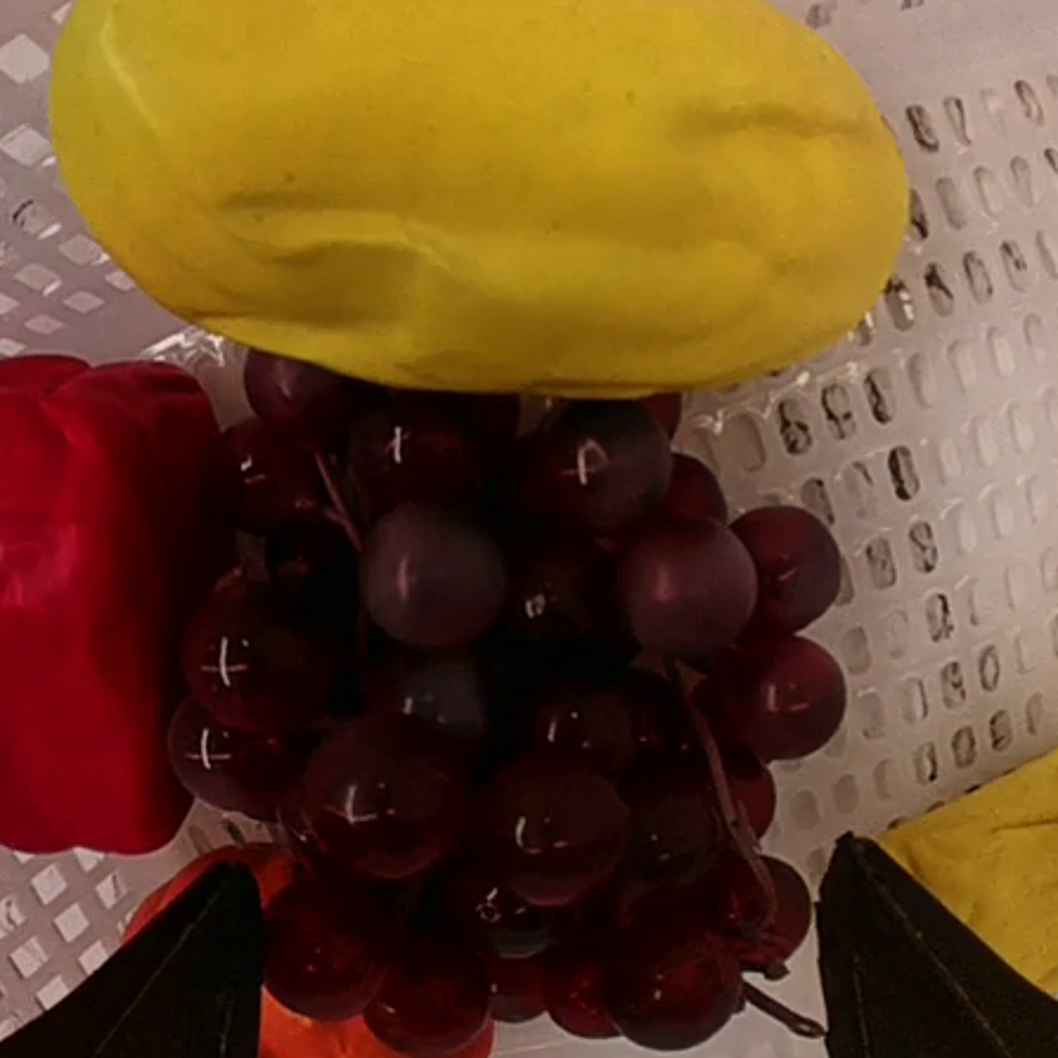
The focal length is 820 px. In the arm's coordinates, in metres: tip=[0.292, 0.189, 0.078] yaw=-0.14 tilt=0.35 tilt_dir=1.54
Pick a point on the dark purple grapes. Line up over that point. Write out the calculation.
Dark purple grapes: at (498, 713)
Going straight down, the gripper lands at: (533, 906)
Error right in the image ≈ -0.005 m
Error up in the image ≈ 0.020 m
Image right, in the arm's axes = (cos(yaw), sin(yaw)) = (cos(-0.14), sin(-0.14)) = (0.990, -0.140)
Image up, in the arm's axes = (-sin(yaw), cos(yaw)) = (0.140, 0.990)
Move = error right * image right + error up * image up = -0.005 * (0.990, -0.140) + 0.020 * (0.140, 0.990) = (-0.002, 0.021) m
New position = tip + move = (0.292, 0.189) + (-0.002, 0.021) = (0.290, 0.210) m
Distance to move = sqrt((-0.002)^2 + 0.021^2) = 0.021 m
Already lined up (within 0.02 m)? 0.021 >= 0.02, so no
